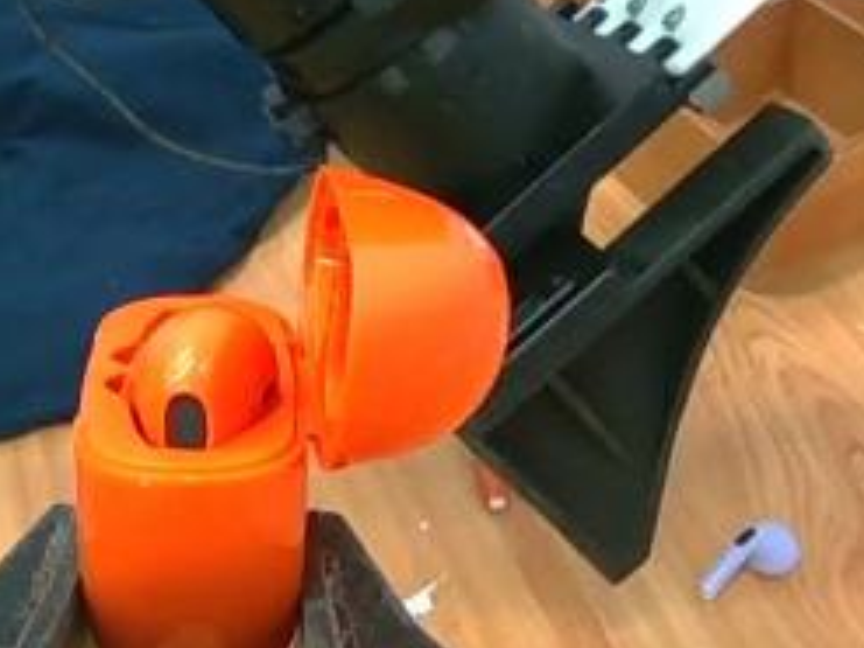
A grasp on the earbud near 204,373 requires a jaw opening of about 0.5 inches.
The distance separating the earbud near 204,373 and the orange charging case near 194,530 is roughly 0.5 inches.
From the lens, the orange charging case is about 4.4 inches away.
